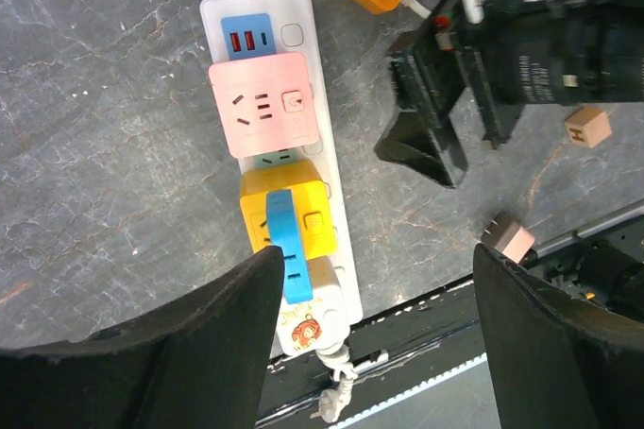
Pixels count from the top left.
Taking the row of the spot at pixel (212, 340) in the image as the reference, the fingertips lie above it.
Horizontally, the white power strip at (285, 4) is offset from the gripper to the left.
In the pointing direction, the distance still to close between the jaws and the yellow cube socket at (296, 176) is 12.3 cm.
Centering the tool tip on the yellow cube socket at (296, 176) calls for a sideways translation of 5.9 cm to the left.
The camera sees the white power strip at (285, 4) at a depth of 29.6 cm.
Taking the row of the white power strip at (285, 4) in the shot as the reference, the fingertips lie below it.
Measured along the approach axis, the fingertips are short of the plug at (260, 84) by 13.7 cm.
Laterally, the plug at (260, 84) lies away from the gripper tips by 7.3 cm to the left.
